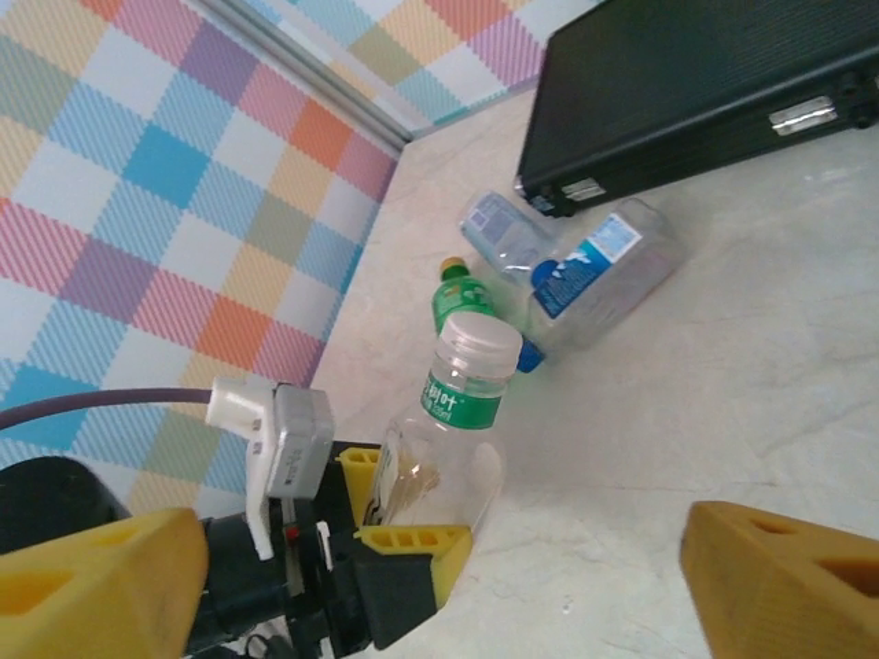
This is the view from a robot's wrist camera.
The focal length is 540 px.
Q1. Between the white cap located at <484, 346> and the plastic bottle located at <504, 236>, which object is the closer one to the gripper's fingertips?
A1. The white cap.

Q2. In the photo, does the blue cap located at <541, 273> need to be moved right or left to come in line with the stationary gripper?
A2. Left.

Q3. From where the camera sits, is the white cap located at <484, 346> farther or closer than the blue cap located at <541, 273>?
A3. Closer.

